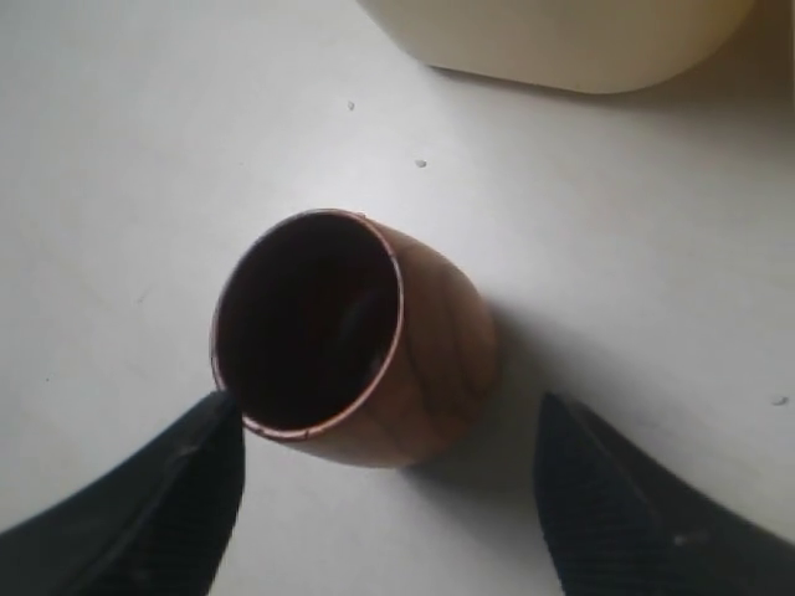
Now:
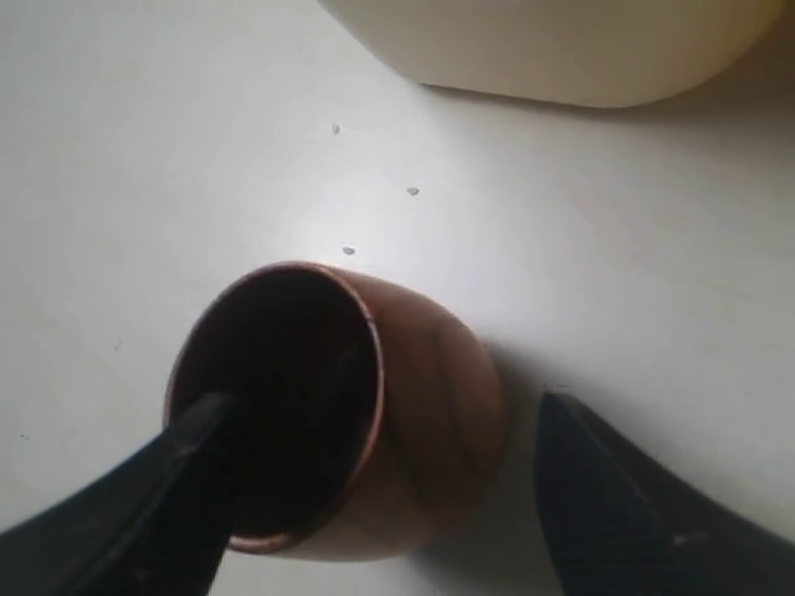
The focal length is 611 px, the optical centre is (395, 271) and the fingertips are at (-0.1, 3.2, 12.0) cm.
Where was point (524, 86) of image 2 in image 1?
[525, 70]
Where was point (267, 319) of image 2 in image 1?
[298, 262]
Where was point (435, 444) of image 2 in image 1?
[441, 362]
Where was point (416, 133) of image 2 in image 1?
[425, 111]
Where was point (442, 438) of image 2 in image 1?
[447, 359]
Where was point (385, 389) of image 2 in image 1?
[405, 310]
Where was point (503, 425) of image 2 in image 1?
[497, 363]
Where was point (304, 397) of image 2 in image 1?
[323, 337]
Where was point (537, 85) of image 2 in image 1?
[536, 70]
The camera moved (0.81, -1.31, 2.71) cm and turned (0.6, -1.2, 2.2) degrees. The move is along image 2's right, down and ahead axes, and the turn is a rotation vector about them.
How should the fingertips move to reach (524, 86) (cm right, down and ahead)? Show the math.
In image 1: (525, 70)
Lens distortion: small, but the shift is too small to rely on once the turn is undone
Estimated depth: about 20.8 cm
Right of the camera = (x - centre x) * depth / focal length = (524 - 395) * 20.8 / 611 = 4.4 cm
Down from the camera = (y - centre y) * depth / focal length = (86 - 271) * 20.8 / 611 = -6.3 cm
From the fingertips = (right, down, depth) - fingertips = (4.4, -6.3, 20.8) - (-0.1, 3.2, 12.0) = (4.5, -9.5, 8.8) cm
Between the fingers? no
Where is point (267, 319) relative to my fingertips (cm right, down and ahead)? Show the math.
In image 1: (298, 262)
Lens distortion: small
Without the rotation = (298, 262) rotated by (-0.6, 1.2, -2.2) degrees = (311, 272)
Shift in y = 272 - 319 = -47 px
Pixels from centre = 272 - 271 = 1 px
Depth = (focal length * move down - pixels from centre * move ahead) / shift = (611 * (-1.31) - 1 * 2.71) / (-47) = (-800.41 - 2.71) / (-47) = -803.12 / (-47) = 17.1 cm
Right of the camera = (x - centre x) * depth / focal length = (267 - 395) * 17.1 / 611 = -3.6 cm
Down from the camera = (y - centre y) * depth / focal length = (319 - 271) * 17.1 / 611 = 1.3 cm
From the fingertips = (right, down, depth) - fingertips = (-3.6, 1.3, 17.1) - (-0.1, 3.2, 12.0) = (-3.5, -1.9, 5.1) cm
Between the fingers? no
